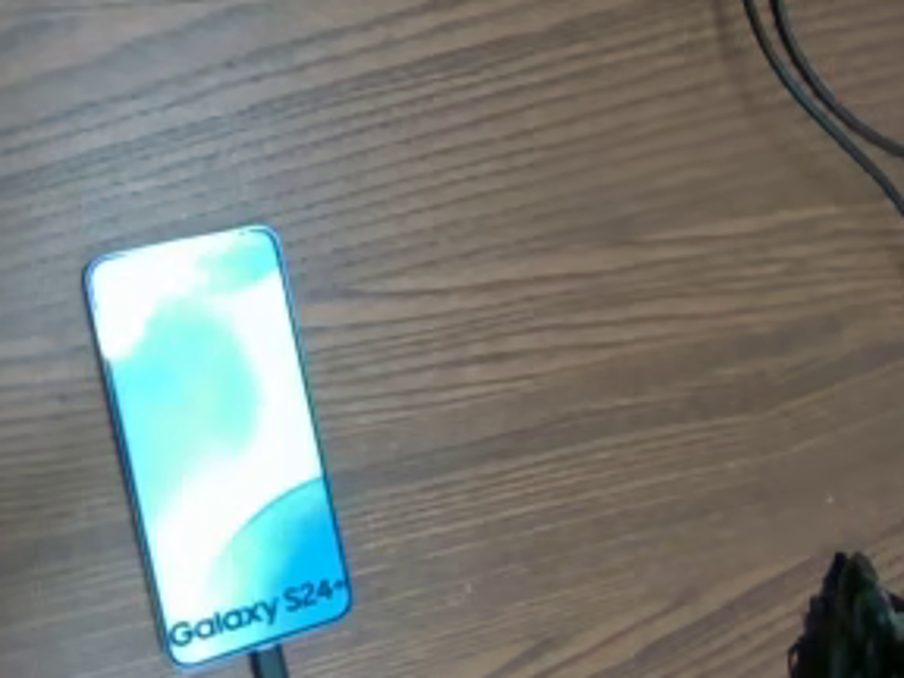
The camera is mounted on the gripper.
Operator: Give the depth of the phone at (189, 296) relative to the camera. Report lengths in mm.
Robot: Relative to the camera, the phone at (189, 296) sits at a depth of 389 mm.
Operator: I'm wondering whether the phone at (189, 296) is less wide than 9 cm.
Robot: yep
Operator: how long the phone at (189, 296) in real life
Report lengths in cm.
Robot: Based on the photo, the length of the phone at (189, 296) is estimated at 16 cm.
